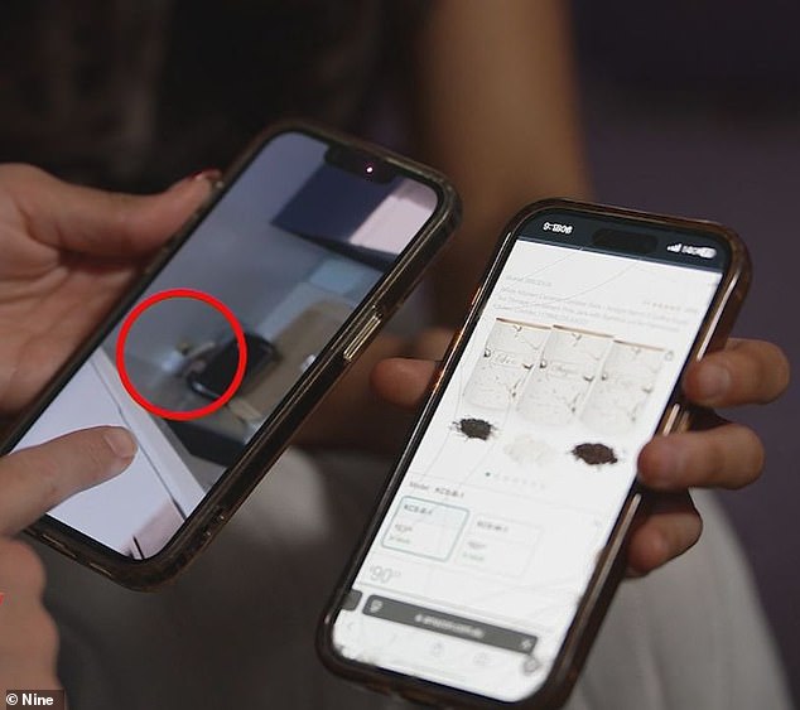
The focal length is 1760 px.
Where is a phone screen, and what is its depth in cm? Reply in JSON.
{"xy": [528, 453], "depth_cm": 48.8}
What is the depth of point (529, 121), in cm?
70.7
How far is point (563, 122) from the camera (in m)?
0.721
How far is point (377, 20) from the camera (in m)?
0.720
